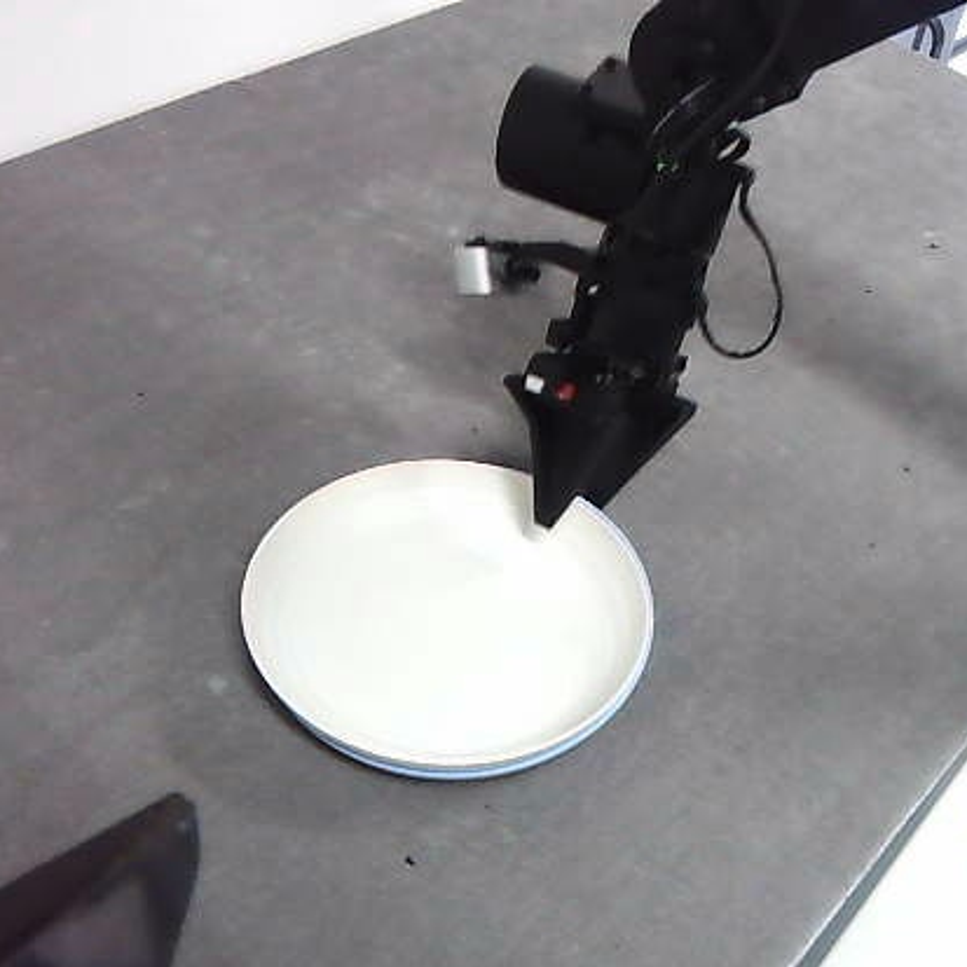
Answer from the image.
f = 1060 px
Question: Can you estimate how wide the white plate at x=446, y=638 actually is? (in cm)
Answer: 20.7

